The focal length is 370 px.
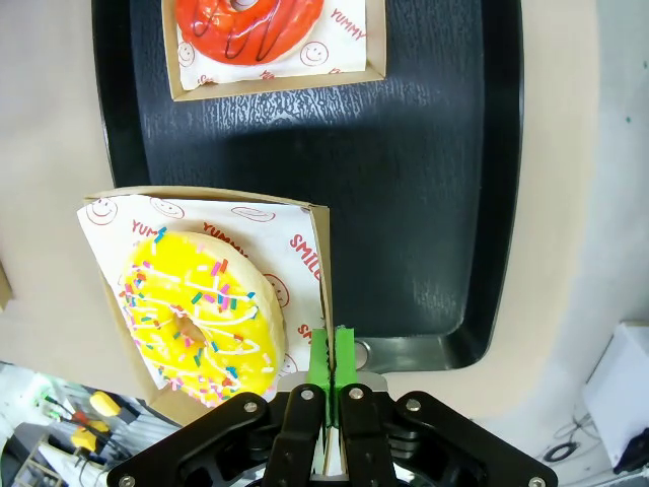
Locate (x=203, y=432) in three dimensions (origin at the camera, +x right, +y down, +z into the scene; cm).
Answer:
(-3.2, 4.8, 8.6)

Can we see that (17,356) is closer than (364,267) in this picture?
No

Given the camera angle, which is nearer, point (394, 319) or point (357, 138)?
point (357, 138)

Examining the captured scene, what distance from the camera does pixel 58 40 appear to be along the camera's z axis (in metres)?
0.22

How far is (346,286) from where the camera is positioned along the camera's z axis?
0.29 m

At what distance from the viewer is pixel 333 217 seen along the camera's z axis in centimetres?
26.7

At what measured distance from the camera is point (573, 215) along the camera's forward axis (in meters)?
0.25

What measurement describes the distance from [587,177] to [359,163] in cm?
18.3

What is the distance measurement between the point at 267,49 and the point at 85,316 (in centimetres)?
35.0

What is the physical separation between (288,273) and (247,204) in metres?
0.03

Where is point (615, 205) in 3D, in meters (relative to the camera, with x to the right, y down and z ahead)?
(1.055, -0.172, 1.033)

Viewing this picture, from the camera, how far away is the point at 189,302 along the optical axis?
0.14 metres

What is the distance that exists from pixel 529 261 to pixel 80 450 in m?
1.01

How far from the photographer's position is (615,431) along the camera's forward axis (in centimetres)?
112.7

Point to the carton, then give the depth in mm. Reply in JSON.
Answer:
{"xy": [303, 228], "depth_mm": 137}

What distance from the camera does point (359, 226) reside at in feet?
0.88

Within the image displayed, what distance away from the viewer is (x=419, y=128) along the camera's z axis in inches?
9.13

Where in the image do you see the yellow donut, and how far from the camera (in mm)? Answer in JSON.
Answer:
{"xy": [198, 310], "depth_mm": 144}
